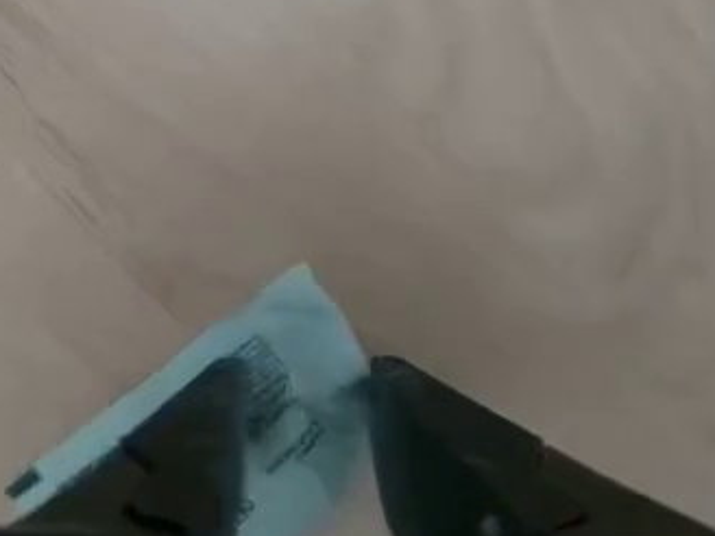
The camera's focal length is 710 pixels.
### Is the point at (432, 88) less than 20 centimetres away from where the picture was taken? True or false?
true

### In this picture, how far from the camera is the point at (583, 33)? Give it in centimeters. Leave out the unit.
9.1

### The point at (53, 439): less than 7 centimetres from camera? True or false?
false

